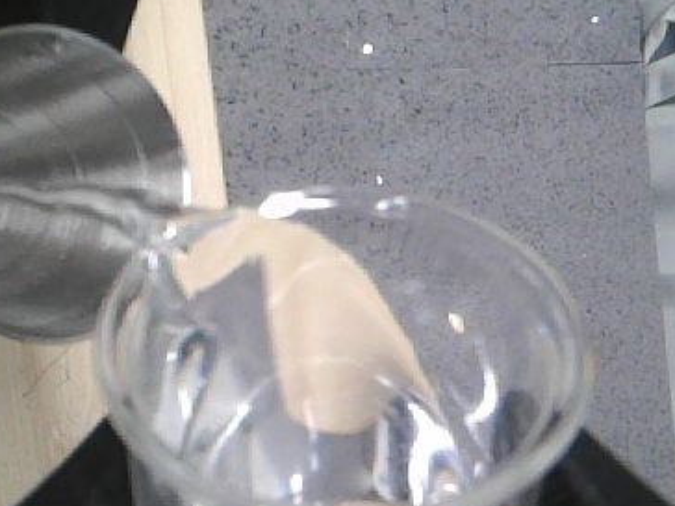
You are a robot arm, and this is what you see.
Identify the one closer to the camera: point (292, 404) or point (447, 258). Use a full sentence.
Between point (292, 404) and point (447, 258), the lens is nearest to point (292, 404).
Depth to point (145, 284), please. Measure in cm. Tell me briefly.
The image puts point (145, 284) at a depth of 10.9 centimeters.
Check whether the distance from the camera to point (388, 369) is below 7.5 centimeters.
No
